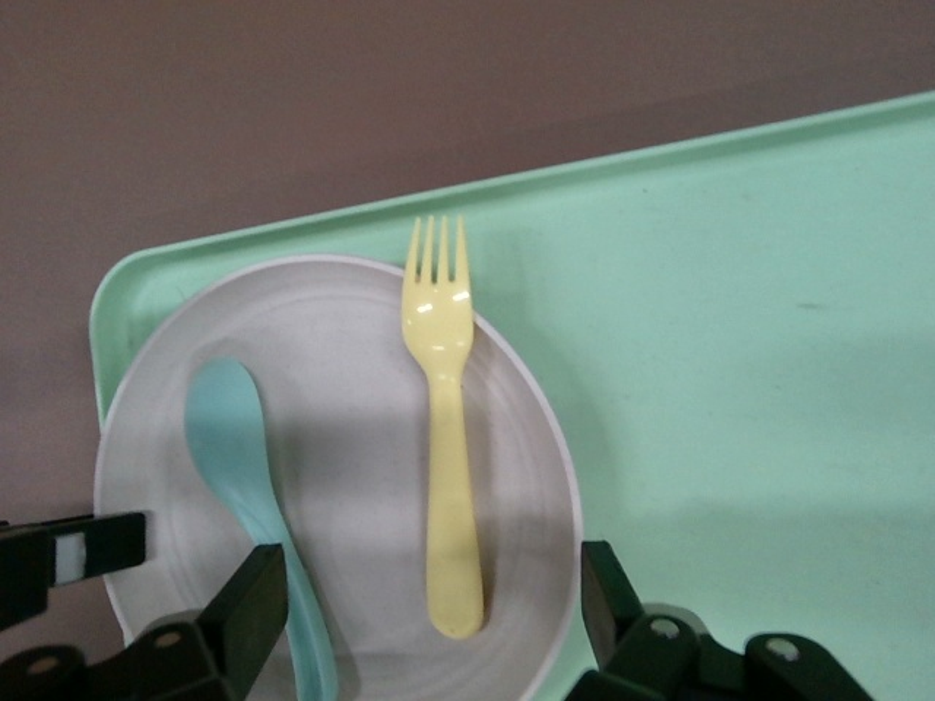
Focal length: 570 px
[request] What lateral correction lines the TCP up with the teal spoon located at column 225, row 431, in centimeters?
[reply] Left by 9.1 centimeters
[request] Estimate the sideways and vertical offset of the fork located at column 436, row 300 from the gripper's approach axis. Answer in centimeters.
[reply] Left by 0.1 centimeters; up by 7.4 centimeters
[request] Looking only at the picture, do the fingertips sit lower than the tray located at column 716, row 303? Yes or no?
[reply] Yes
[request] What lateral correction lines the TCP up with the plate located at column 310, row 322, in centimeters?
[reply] Left by 5.5 centimeters
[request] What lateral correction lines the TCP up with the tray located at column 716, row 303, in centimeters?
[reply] Right by 9.8 centimeters
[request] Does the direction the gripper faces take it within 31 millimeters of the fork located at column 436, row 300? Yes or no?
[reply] No
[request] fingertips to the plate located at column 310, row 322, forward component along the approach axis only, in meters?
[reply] 0.077 meters
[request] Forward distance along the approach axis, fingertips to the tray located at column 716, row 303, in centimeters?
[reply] 4.4 centimeters
